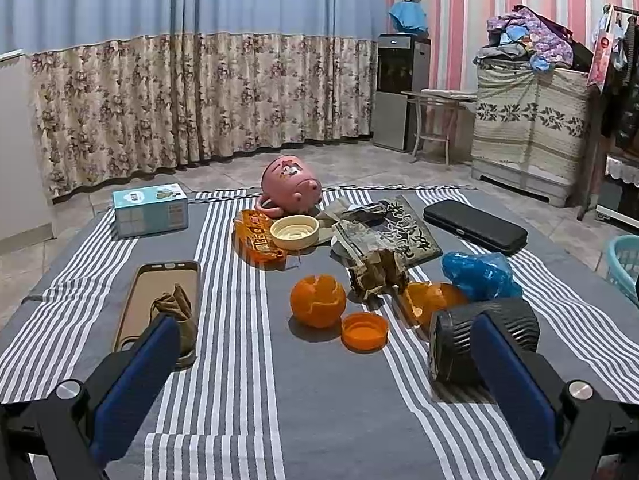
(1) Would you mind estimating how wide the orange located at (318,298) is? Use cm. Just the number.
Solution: 4.8
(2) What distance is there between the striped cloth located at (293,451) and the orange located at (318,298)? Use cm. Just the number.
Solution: 13.4
